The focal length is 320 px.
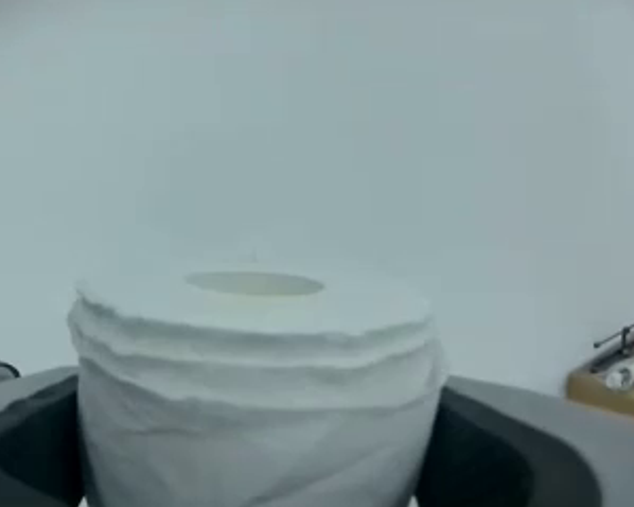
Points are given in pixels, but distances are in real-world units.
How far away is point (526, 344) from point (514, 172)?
470 millimetres

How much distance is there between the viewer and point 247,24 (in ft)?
2.465

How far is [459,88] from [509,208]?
36.2cm

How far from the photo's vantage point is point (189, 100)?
722 mm

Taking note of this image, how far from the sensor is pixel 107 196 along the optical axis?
68.2 cm

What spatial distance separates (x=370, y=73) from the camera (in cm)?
80.3

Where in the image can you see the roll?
(255, 465)

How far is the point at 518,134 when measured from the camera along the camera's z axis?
869mm

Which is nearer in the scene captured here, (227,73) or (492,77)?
(227,73)

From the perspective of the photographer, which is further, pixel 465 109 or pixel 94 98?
pixel 465 109

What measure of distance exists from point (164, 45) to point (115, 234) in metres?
0.550

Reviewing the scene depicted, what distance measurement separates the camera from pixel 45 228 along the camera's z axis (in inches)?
25.53

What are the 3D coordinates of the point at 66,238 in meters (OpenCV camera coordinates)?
(-0.635, -0.026, 0.661)

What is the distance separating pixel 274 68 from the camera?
0.761m

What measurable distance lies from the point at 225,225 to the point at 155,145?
280 millimetres

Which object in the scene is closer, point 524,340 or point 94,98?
point 94,98

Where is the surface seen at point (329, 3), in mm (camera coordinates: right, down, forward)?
(71, -726, 793)

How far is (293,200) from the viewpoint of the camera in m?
0.762
